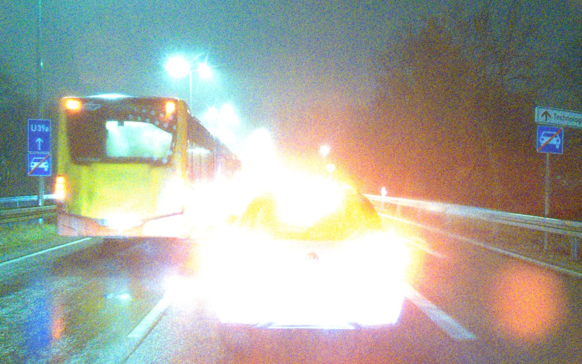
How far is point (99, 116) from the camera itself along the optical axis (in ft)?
35.0

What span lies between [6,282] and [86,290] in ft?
8.12

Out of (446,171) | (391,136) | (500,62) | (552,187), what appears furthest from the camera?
(391,136)

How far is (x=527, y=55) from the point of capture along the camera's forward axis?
25986mm

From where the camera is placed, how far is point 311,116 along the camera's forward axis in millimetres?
4879

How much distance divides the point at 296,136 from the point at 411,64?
23927mm

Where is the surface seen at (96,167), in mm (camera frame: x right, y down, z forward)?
(-3732, -271, 10677)

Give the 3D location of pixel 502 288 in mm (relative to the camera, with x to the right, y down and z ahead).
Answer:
(3143, 1511, 8288)

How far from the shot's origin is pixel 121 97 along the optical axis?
10752mm

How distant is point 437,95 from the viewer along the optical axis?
27.6m

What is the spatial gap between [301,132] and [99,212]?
277 inches

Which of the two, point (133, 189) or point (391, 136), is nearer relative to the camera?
point (133, 189)

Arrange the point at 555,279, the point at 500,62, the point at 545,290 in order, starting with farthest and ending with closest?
the point at 500,62, the point at 555,279, the point at 545,290

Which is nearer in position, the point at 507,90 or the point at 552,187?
the point at 507,90

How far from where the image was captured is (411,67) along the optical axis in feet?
88.7

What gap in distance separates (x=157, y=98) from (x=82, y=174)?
1.99 m

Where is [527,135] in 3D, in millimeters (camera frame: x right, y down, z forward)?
(5642, -1060, 13270)

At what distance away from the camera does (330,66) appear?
4.86 metres

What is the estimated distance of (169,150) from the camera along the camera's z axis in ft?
35.2

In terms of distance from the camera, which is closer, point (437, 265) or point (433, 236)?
point (437, 265)

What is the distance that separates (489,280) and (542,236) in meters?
5.89

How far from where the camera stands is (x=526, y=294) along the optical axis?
792 cm

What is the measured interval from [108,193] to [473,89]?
709 inches
